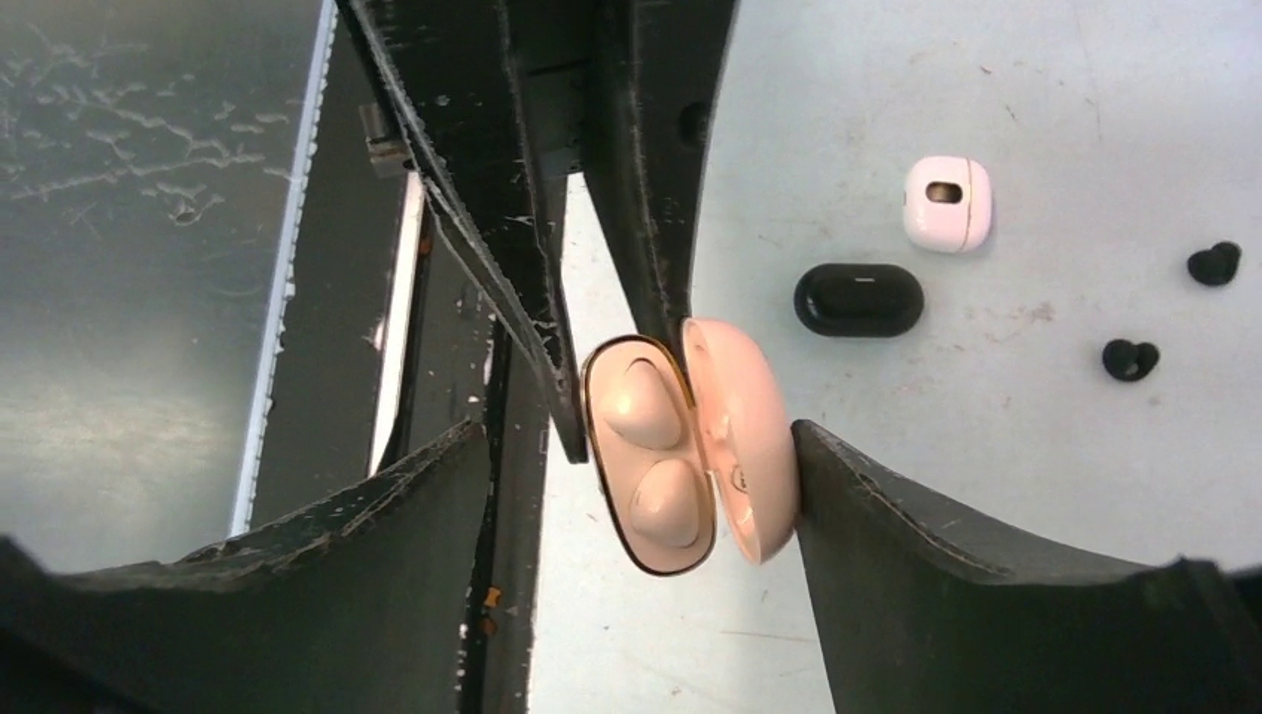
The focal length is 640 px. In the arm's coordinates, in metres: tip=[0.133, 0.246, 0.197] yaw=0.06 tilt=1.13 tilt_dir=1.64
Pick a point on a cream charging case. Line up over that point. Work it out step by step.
Cream charging case: pixel (689, 435)
Spot straight below the gripper: (633, 434)
Error right in the image ≈ 0.012 m
Error up in the image ≈ -0.002 m
Image right, in the arm's axes = (cos(yaw), sin(yaw)) = (cos(0.06), sin(0.06)) = (0.998, 0.060)
Image up, in the arm's axes = (-sin(yaw), cos(yaw)) = (-0.060, 0.998)
Move = error right × image right + error up × image up = 0.012 × (0.998, 0.060) + (-0.002) × (-0.060, 0.998) = (0.012, -0.001) m
Target = tip + move = (0.133, 0.246) + (0.012, -0.001) = (0.145, 0.245) m
Distance to move = √(0.012² + (-0.001)²) = 0.012 m
Lined up before the move (within 0.02 m)? 0.012 < 0.02, so yes
